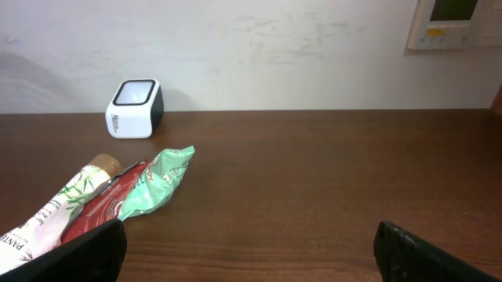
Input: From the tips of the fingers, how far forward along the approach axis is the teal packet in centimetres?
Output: 21.0
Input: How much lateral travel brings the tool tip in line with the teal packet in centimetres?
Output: left 11.6
